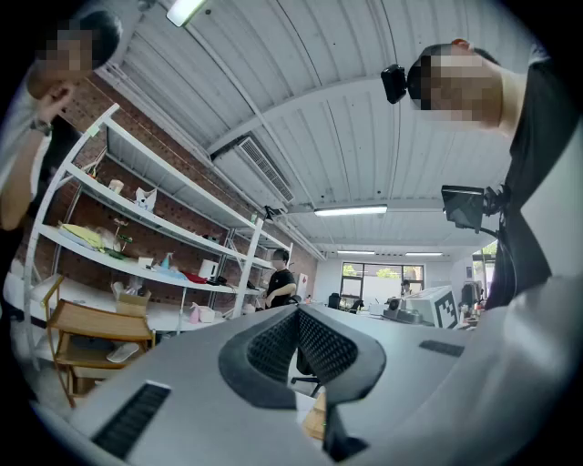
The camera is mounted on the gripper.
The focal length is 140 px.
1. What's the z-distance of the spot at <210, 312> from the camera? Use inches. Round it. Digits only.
47
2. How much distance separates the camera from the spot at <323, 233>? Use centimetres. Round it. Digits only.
411
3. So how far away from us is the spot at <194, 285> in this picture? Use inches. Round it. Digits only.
41
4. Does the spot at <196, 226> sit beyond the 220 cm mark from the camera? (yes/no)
No
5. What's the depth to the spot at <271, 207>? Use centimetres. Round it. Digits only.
255
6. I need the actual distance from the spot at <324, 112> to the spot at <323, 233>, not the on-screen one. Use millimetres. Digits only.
3254
